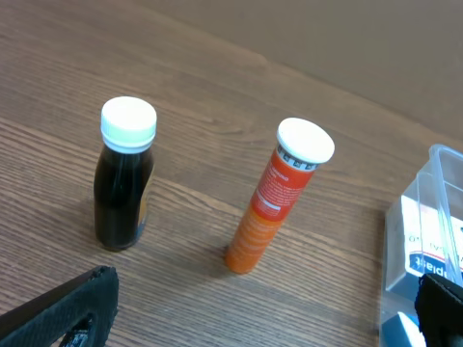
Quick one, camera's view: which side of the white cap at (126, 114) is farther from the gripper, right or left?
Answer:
Left
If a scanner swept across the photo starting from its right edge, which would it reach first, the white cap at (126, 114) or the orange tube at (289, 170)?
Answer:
The orange tube
